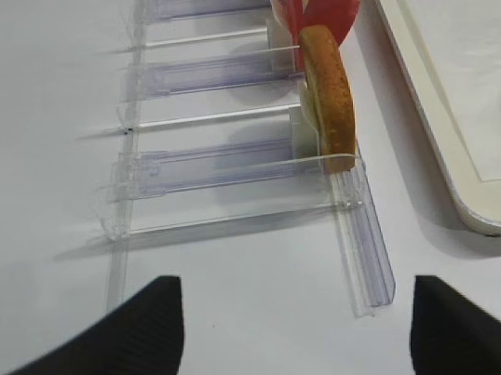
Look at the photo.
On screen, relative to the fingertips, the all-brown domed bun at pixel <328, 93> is higher.
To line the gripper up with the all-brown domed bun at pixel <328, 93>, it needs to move 20 mm right.
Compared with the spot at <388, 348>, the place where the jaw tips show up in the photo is higher.
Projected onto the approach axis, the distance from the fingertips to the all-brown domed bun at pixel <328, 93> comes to 173 mm.
